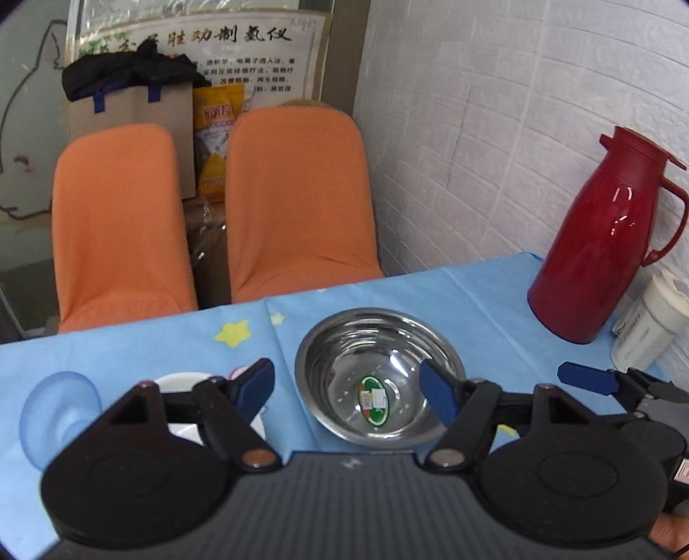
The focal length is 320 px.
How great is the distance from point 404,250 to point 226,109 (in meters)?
0.740

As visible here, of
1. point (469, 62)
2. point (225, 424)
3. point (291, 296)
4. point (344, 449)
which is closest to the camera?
point (225, 424)

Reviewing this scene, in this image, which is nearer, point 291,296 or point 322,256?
point 291,296

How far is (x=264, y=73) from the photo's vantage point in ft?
2.938

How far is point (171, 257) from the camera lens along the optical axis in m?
0.611

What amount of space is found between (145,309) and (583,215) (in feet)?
2.721

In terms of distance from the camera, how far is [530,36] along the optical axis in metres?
0.396

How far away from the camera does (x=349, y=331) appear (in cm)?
28.8

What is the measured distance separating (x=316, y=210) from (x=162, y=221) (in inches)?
14.58

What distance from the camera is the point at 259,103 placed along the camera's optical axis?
0.966m

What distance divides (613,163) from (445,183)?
48.2cm

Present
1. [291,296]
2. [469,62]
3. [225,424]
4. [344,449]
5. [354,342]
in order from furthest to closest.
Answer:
[469,62]
[291,296]
[354,342]
[344,449]
[225,424]

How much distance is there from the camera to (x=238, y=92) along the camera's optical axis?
88.4cm

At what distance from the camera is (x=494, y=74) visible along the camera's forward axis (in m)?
0.512

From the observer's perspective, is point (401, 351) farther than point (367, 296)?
No

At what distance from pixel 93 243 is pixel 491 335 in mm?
802

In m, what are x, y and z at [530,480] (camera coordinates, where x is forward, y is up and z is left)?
(0.047, -0.038, -0.034)

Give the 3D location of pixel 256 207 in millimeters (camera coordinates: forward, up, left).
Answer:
(704, 183, 230)

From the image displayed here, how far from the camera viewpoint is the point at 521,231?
0.561 meters

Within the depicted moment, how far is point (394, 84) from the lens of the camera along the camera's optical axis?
0.832 meters

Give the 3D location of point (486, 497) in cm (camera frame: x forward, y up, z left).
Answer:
(4.6, -3.9, -2.4)

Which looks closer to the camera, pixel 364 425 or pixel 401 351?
pixel 364 425

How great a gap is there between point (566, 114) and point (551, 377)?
0.428m
